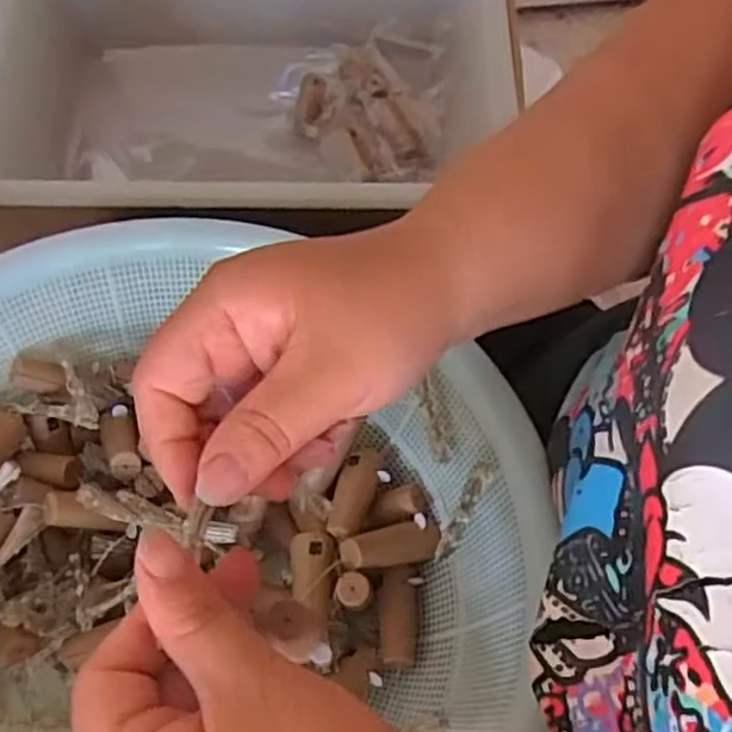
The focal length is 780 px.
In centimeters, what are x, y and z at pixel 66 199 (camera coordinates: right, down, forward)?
(-19.9, -10.7, 51.7)

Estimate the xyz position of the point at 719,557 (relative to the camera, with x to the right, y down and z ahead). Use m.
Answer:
(0.085, 0.048, 0.198)

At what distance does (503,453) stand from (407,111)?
1.472 feet

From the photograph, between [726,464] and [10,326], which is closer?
[726,464]

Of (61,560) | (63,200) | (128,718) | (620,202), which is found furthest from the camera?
(63,200)

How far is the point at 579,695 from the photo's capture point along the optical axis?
0.245m

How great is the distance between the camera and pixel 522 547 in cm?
33.2

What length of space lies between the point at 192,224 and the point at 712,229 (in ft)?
0.814

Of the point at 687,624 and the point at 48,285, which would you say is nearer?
the point at 687,624

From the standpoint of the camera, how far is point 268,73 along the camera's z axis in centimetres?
72.4

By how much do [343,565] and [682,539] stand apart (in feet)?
0.648

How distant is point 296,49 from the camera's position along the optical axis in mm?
738

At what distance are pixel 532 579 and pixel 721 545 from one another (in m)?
0.134

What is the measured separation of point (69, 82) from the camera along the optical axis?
2.494ft

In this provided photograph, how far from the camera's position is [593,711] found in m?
0.242

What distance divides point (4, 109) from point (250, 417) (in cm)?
67.2

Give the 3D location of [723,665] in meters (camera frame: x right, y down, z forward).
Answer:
(0.082, 0.070, 0.184)

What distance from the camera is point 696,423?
21.3 centimetres

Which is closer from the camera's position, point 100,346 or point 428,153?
point 100,346

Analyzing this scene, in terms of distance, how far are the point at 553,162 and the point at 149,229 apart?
20.0cm

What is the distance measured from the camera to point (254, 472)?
232 millimetres

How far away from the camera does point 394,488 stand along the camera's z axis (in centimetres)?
40.2

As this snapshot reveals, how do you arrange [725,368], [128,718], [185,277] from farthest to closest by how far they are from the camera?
1. [185,277]
2. [725,368]
3. [128,718]
